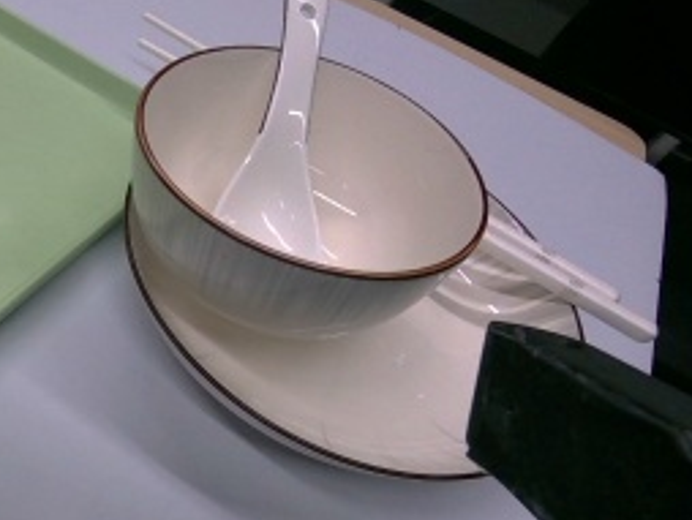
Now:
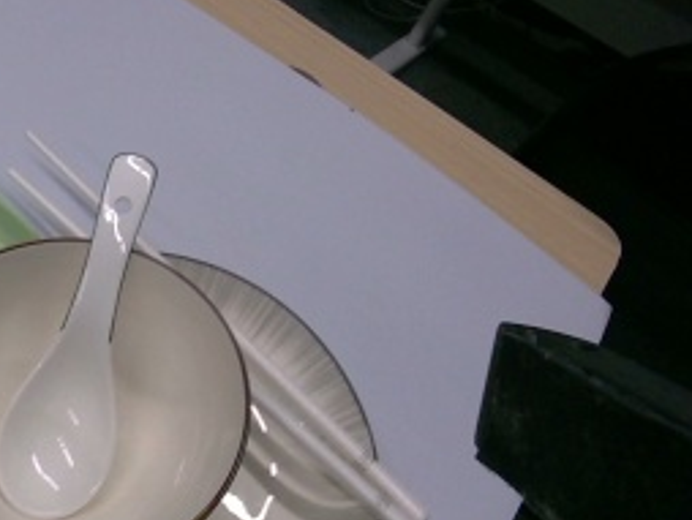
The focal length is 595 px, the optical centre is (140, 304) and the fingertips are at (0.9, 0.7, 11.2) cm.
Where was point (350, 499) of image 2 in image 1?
[534, 297]
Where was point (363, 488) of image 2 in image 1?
[554, 274]
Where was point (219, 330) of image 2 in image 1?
[425, 121]
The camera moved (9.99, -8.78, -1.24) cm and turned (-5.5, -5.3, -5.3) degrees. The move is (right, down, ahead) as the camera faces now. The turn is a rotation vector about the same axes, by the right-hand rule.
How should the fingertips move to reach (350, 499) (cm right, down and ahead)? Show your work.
In image 1: (534, 297)
Lens distortion: small
Corrected for the turn = (534, 297) rotated by (5.5, 5.3, 5.3) degrees = (621, 279)
Shift in x = 621 - 350 = 271 px
Pixels from centre = 621 - 140 = 481 px
Depth = (focal length * move right - pixels from centre * move ahead) / shift = (595 * 9.99 - 481 * (-1.24)) / 271 = (5944.05 - (-596.44)) / 271 = 6540.49 / 271 = 24.1 cm
Right of the camera = (x - centre x) * depth / focal length = (350 - 140) * 24.1 / 595 = 8.5 cm
Down from the camera = (y - centre y) * depth / focal length = (499 - 304) * 24.1 / 595 = 7.9 cm
Offset = (right, down, depth) - fingertips = (8.5, 7.9, 24.1) - (0.9, 0.7, 11.2) = (7.6, 7.2, 12.9) cm
Between the fingers? no
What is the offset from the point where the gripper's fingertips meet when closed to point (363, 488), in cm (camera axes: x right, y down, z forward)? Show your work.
In image 1: (554, 274)
Lens distortion: small
Corrected for the turn = (554, 274) rotated by (5.5, 5.3, 5.3) degrees = (649, 256)
Shift in x = 649 - 363 = 286 px
Pixels from centre = 649 - 140 = 509 px
Depth = (focal length * move right - pixels from centre * move ahead) / shift = (595 * 9.99 - 509 * (-1.24)) / 286 = (5944.05 - (-631.16)) / 286 = 6575.21 / 286 = 23.0 cm
Right of the camera = (x - centre x) * depth / focal length = (363 - 140) * 23.0 / 595 = 8.6 cm
Down from the camera = (y - centre y) * depth / focal length = (488 - 304) * 23.0 / 595 = 7.1 cm
Offset = (right, down, depth) - fingertips = (8.6, 7.1, 23.0) - (0.9, 0.7, 11.2) = (7.7, 6.4, 11.8) cm
Between the fingers? no
